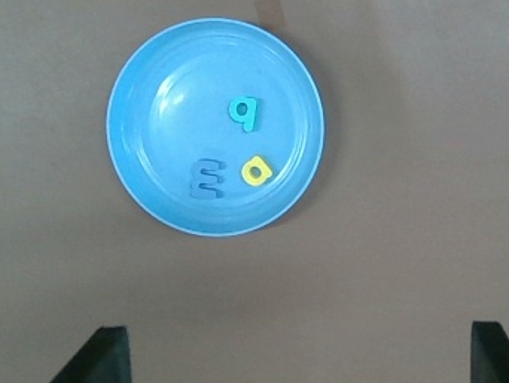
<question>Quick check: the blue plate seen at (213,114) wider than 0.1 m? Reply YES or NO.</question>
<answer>YES</answer>
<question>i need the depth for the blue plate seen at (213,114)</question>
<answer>0.540 m</answer>
